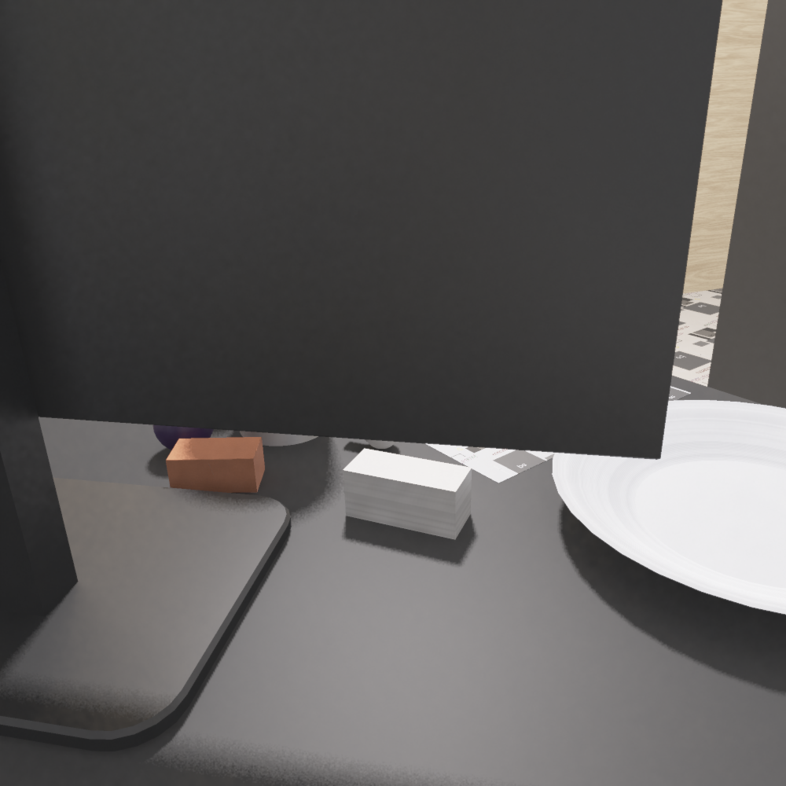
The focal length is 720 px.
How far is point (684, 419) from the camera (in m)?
0.471
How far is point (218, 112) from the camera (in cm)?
24.5
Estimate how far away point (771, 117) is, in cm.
136.3
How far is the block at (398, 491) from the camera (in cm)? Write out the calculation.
Actual size ≈ 7.1 cm
Opposite edges: (344, 482), (470, 504)
Size in pixels = sqrt((470 - 344)^2 + (504 - 482)^2) = 128 px
Depth = focal length * actual size / size in pixels = 720 * 7.1 / 128 = 39.9 cm
